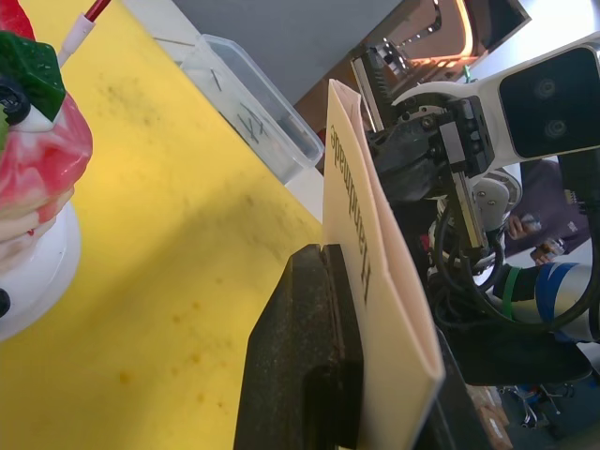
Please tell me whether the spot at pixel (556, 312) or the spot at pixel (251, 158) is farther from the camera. The spot at pixel (251, 158).
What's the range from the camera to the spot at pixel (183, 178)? ~11.7 in.
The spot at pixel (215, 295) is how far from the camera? ~9.5 in.
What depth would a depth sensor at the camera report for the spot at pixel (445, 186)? ~7.1 in.
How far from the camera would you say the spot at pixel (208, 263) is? ~10.1 in.
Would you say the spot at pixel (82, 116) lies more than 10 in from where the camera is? No.
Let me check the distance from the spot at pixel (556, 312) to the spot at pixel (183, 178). ~12.4 in.
